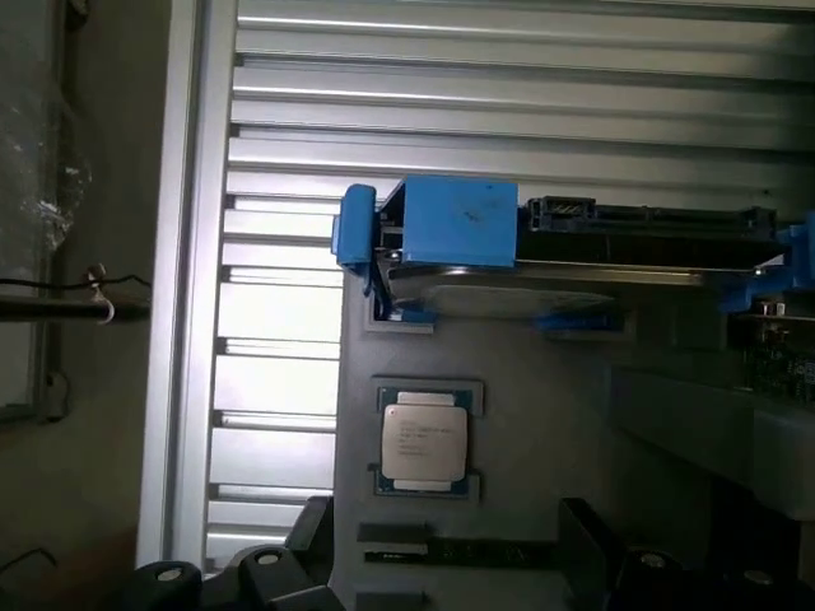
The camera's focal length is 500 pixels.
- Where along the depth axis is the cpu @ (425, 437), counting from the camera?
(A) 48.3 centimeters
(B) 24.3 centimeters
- (B)
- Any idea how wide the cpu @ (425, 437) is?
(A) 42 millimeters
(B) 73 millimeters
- (A)
